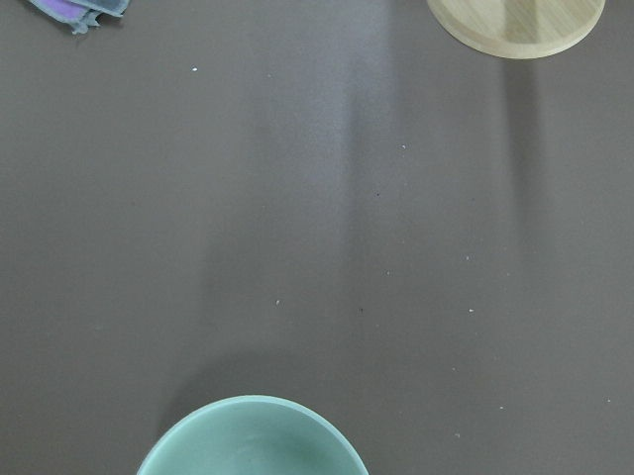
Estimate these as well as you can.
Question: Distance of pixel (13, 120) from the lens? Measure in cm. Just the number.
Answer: 37.0

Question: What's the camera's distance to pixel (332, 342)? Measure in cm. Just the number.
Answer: 31.4

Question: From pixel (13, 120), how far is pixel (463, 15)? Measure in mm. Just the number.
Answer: 375

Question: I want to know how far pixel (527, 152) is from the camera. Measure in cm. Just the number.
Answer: 34.7

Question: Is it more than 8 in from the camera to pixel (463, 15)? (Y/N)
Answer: Y

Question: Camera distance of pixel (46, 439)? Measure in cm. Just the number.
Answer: 30.2

